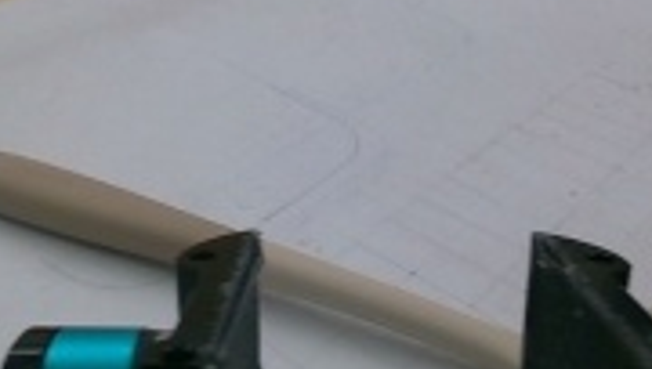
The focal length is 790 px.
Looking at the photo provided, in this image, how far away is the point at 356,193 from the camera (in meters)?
0.305

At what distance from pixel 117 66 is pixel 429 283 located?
0.639 ft

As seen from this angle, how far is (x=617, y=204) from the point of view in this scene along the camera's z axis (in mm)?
314

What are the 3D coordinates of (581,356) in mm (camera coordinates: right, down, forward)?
(28, 19, 84)

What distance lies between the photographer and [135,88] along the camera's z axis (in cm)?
36.0

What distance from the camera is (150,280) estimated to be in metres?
0.254

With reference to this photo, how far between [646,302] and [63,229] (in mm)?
198

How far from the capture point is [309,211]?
29.2 cm

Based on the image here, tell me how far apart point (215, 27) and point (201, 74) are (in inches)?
2.12

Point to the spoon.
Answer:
[277,265]

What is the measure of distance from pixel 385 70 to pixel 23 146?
0.572 feet

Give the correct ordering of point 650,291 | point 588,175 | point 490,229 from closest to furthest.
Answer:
point 650,291 < point 490,229 < point 588,175

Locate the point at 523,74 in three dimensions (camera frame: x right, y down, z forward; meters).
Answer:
(0.099, -0.055, 0.404)

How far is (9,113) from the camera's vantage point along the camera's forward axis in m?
0.333

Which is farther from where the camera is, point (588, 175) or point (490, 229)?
point (588, 175)

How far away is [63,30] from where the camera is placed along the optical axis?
403mm

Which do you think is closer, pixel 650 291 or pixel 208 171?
pixel 650 291

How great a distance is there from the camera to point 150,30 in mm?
411
